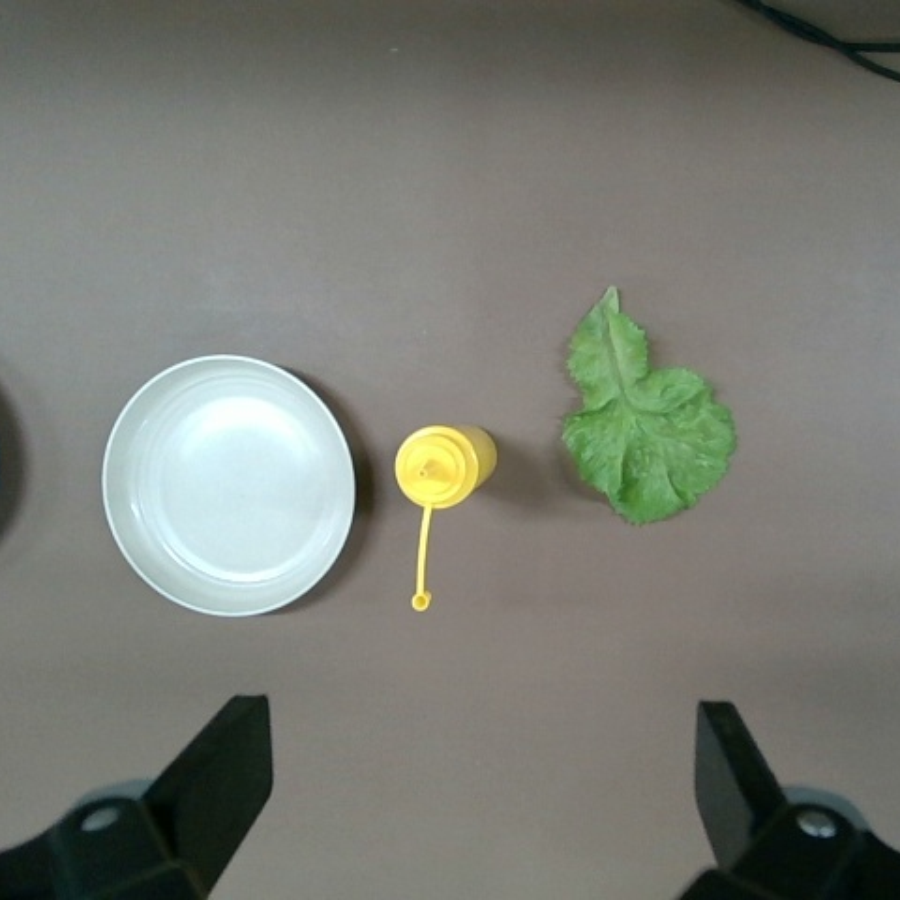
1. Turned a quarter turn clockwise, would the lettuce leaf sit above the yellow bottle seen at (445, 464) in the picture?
No
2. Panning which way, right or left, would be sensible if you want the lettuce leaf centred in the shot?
Right
